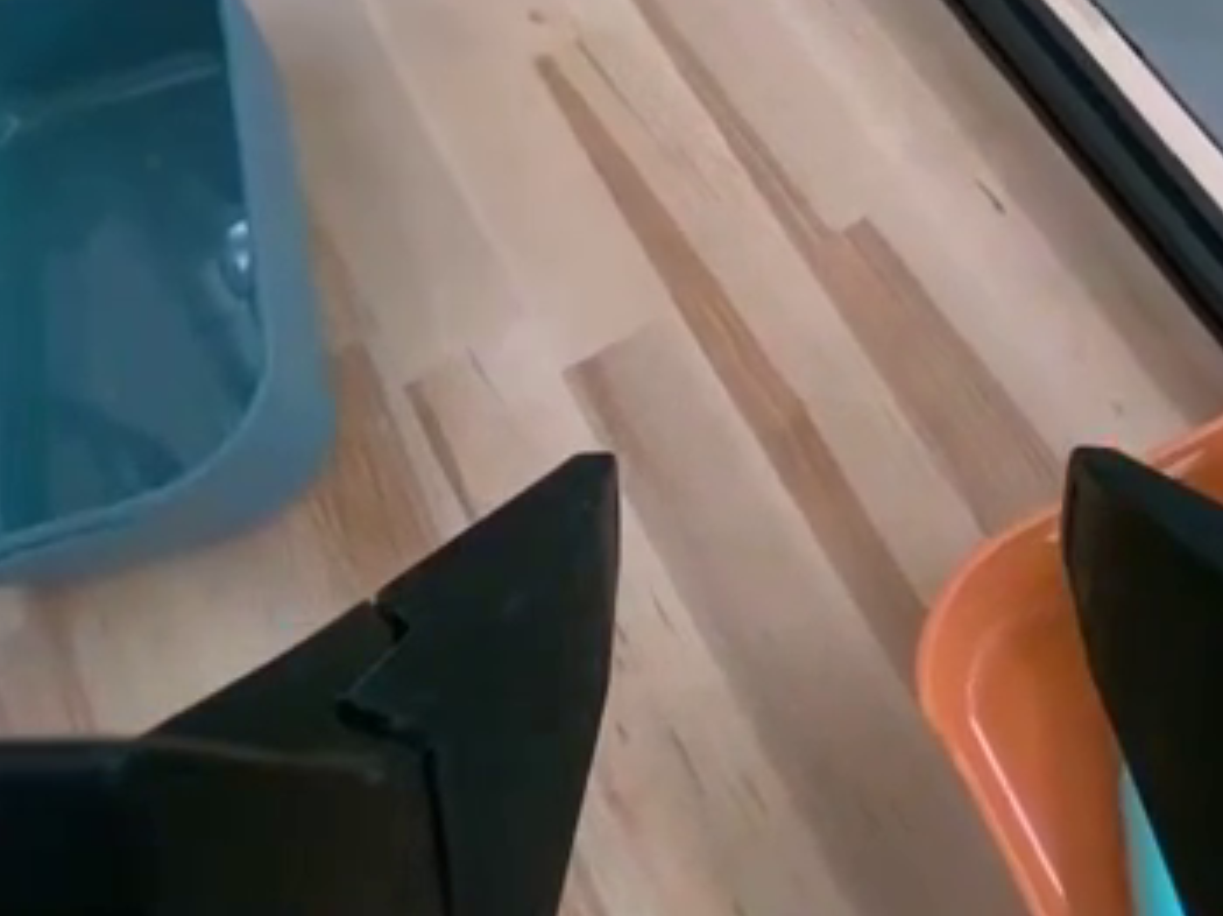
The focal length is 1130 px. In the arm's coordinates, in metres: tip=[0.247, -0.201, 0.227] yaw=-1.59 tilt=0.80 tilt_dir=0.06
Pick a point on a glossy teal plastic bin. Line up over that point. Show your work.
Glossy teal plastic bin: at (71, 365)
Where the gripper would land: (853, 716)
Error right in the picture ≈ -0.258 m
Error up in the picture ≈ 0.110 m
Picture right, in the arm's axes = (cos(yaw), sin(yaw)) = (cos(-1.59), sin(-1.59)) = (-0.019, -1.000)
Picture up, in the arm's axes = (-sin(yaw), cos(yaw)) = (1.000, -0.019)
Move = error right · picture right + error up · picture up = -0.258 · (-0.019, -1.000) + 0.110 · (1.000, -0.019) = (0.115, 0.256) m
New position = tip + move = (0.247, -0.201) + (0.115, 0.256) = (0.362, 0.055) m
Distance to move = √(0.115² + 0.256²) = 0.281 m
Lined up before moving (within 0.02 m)? 0.281 ≥ 0.02, so no
